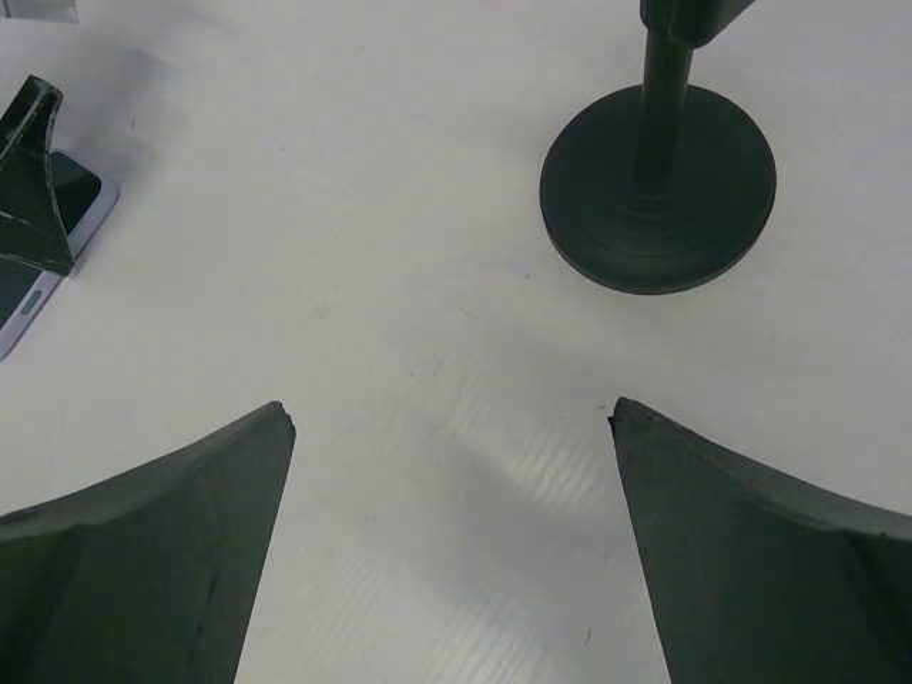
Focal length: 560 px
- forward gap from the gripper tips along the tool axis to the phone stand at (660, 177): 14.8 centimeters.
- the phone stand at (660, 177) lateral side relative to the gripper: Right.
